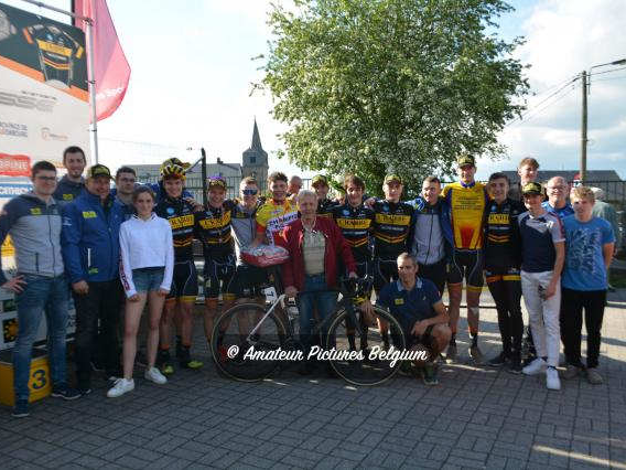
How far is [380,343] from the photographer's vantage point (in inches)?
185

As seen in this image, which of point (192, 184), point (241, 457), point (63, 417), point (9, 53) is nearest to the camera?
point (241, 457)

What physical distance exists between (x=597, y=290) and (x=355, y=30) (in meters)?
20.8

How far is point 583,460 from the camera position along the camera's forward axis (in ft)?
10.4

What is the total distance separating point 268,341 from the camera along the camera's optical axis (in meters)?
4.77

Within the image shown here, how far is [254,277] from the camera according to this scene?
5299mm

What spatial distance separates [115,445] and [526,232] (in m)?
4.01

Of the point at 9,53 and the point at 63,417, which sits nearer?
the point at 63,417

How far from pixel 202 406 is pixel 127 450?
840 mm

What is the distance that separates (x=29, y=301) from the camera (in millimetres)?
4107

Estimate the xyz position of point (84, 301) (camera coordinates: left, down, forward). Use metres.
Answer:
(2.07, 0.60, 4.48)

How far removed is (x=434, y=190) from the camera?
519 cm

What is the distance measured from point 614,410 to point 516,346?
1.16 metres

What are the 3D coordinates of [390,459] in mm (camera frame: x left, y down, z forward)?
(-521, 1498, 3238)

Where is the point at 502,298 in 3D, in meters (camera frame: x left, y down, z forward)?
(-1.98, 0.66, 5.05)

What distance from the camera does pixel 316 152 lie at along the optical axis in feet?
76.7

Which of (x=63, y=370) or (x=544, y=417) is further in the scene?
(x=63, y=370)

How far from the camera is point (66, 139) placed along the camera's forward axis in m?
5.46

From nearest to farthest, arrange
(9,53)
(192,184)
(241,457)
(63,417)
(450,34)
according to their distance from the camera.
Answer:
(241,457), (63,417), (9,53), (192,184), (450,34)

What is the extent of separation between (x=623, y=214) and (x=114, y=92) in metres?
12.4

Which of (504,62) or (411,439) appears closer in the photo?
(411,439)

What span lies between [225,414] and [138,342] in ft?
7.74

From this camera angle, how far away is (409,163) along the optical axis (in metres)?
21.6
